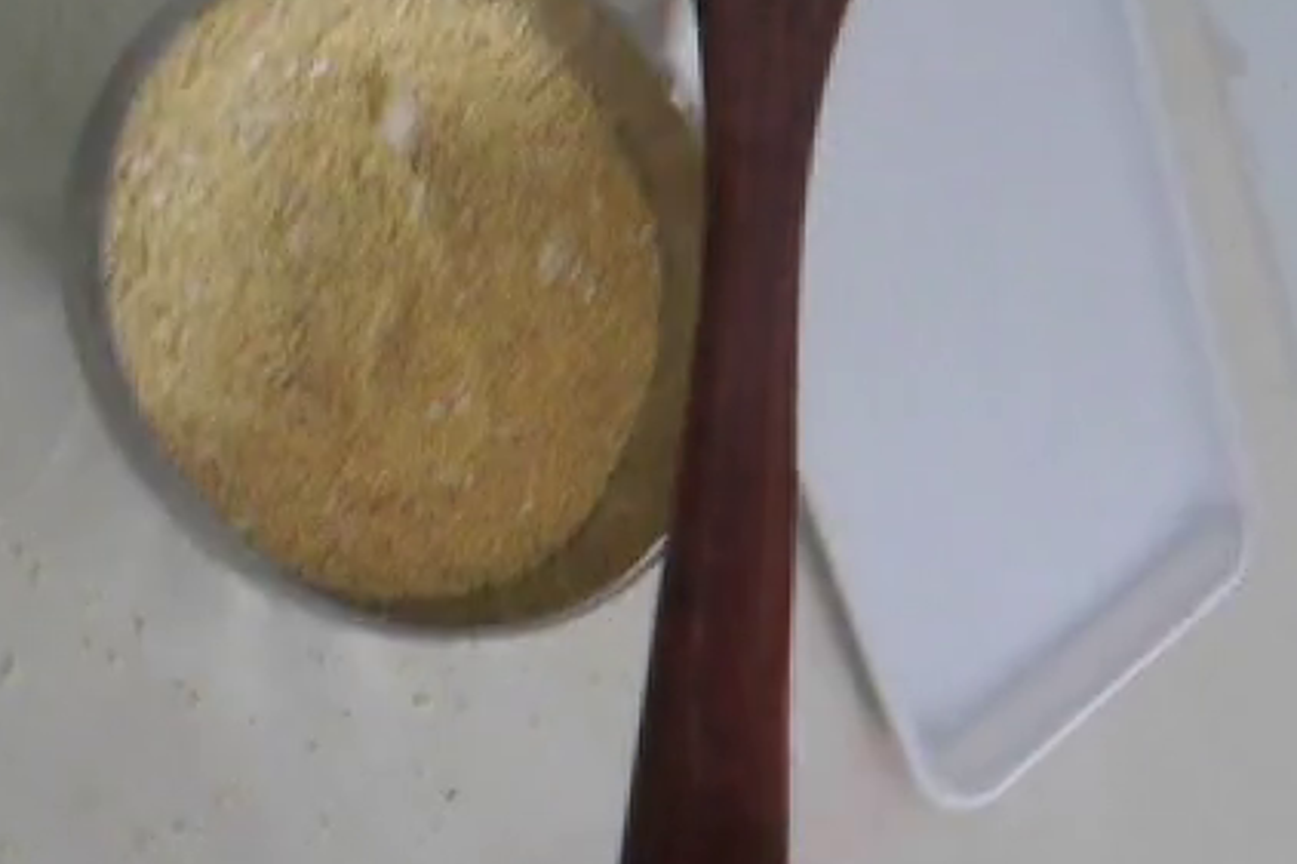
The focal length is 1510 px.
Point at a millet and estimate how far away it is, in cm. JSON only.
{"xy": [382, 265], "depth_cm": 30.4}
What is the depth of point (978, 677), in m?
0.480
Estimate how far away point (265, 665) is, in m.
0.331
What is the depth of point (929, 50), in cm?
44.9
